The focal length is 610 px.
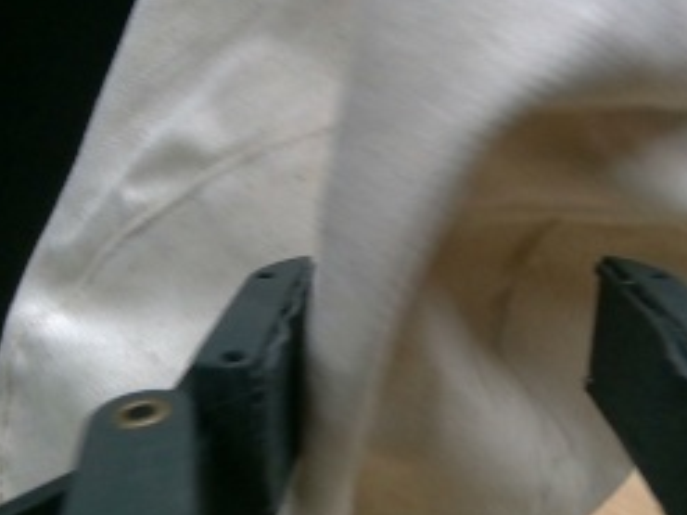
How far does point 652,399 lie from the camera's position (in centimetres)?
8.2

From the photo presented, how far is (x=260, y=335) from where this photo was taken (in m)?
0.08

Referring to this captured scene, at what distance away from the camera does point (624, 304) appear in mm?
91

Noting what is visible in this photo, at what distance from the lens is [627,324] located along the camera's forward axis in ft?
0.30

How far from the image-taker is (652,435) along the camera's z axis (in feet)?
0.27

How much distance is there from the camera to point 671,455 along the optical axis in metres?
0.08

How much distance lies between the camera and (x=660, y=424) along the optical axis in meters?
0.08

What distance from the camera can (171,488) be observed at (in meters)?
0.06

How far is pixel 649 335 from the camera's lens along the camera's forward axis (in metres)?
0.08
